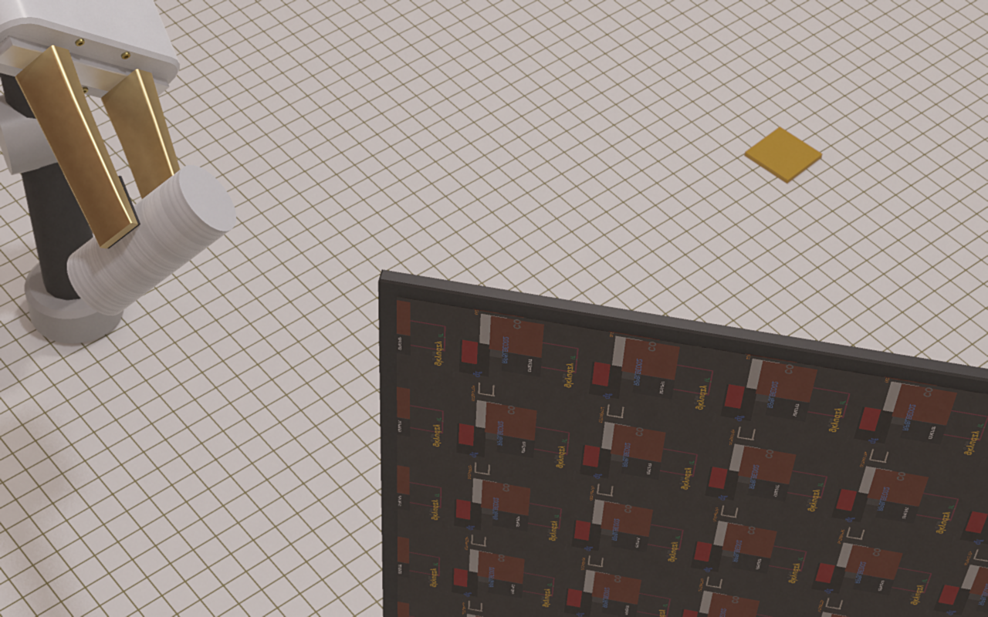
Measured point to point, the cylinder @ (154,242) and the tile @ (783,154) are 0.8 m apart.
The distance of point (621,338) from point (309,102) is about 0.8 m.
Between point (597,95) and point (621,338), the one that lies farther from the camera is point (597,95).
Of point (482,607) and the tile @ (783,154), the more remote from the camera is the tile @ (783,154).
